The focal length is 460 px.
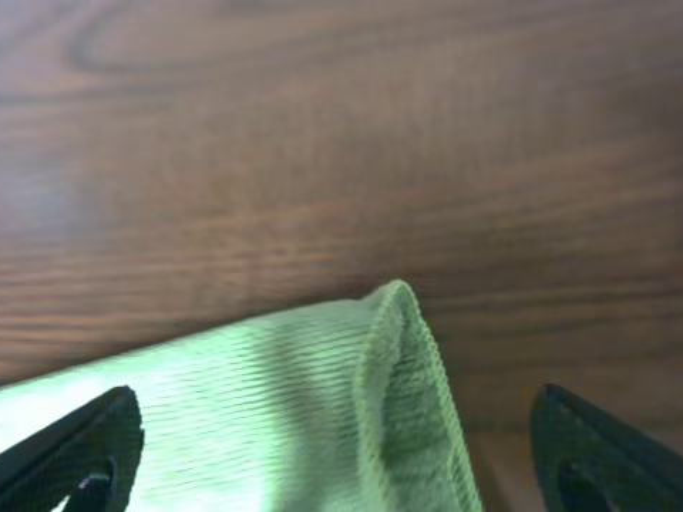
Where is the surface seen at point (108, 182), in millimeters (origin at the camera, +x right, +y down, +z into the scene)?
(-110, -35, 213)

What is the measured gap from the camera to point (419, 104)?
0.175 meters

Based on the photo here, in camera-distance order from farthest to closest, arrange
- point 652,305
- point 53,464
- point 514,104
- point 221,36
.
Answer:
point 221,36, point 514,104, point 652,305, point 53,464

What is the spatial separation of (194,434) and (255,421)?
0.022 metres

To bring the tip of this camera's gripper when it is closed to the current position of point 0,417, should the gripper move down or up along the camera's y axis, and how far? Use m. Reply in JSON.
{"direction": "down", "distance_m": 0.029}

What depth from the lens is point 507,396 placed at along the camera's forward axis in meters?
0.134

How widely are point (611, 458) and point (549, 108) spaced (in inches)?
4.94

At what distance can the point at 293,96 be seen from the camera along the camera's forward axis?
0.196m

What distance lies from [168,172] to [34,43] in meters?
0.160

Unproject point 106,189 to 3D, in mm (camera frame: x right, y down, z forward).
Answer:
(-111, -31, 213)

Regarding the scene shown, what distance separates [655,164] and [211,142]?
0.544 feet

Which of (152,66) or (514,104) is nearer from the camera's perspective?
(514,104)

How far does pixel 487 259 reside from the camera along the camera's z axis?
0.148 meters

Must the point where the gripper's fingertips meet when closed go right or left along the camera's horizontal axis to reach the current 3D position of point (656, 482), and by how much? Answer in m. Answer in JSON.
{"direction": "right", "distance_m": 0.043}

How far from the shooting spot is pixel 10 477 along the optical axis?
62 mm

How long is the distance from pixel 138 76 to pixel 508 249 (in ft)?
0.656

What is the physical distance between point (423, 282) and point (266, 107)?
0.104 meters

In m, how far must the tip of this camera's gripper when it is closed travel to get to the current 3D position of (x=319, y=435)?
0.043

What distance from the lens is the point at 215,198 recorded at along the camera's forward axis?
19.0cm

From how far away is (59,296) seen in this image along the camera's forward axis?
200 mm

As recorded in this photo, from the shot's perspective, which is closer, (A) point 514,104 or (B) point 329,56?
(A) point 514,104

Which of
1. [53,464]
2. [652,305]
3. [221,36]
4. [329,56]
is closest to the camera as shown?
[53,464]

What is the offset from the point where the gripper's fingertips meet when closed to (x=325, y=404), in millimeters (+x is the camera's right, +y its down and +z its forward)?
(-2, 9, 39)

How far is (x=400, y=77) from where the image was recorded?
18.2 centimetres

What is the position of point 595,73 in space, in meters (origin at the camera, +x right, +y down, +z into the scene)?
(0.086, -0.062, 0.158)

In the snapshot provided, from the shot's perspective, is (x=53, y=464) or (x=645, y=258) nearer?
(x=53, y=464)

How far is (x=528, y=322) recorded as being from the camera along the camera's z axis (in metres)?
0.139
